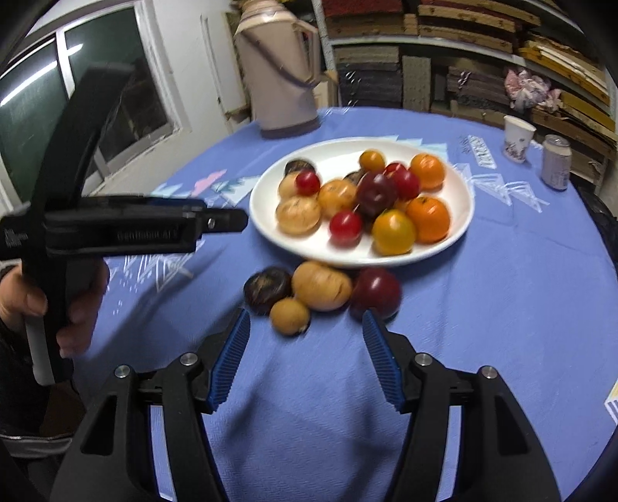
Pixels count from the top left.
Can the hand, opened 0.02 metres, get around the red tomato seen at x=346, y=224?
No.

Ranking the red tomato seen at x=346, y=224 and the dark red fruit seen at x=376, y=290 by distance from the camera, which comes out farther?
The red tomato.

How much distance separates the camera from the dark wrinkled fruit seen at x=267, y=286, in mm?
192 millimetres.

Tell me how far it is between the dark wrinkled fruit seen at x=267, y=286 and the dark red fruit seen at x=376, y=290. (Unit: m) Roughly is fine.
0.09 metres.

